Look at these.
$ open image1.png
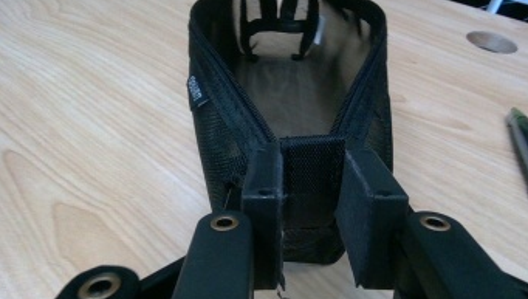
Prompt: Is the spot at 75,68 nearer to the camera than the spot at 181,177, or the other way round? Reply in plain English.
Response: I'd say the spot at 181,177.

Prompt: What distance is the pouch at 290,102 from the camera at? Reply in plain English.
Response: That's 24.2 centimetres.

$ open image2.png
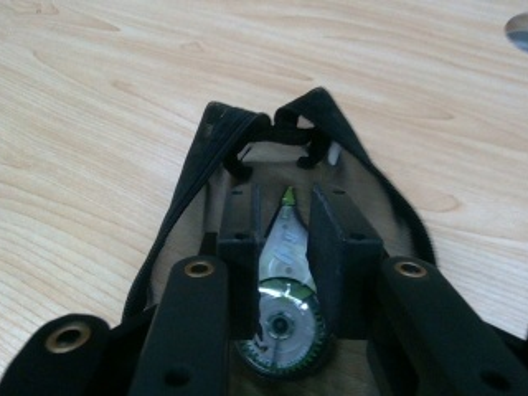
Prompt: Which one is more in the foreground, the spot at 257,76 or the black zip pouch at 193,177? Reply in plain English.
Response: The black zip pouch at 193,177 sits closer.

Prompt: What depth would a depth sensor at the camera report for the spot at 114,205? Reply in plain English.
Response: Looks like 22.3 centimetres.

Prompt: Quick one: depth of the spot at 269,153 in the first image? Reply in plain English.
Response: Around 9.1 centimetres.

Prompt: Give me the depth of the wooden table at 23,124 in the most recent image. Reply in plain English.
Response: Close to 26.0 centimetres.

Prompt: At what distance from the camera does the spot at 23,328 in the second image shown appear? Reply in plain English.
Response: The camera is 19.0 centimetres from the spot at 23,328 in the second image shown.

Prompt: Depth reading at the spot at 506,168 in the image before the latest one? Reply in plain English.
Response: 20.9 centimetres, roughly.

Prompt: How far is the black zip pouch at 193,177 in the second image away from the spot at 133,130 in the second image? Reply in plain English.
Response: Close to 13.3 centimetres.

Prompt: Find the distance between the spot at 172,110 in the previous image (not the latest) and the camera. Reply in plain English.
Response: About 23.9 centimetres.

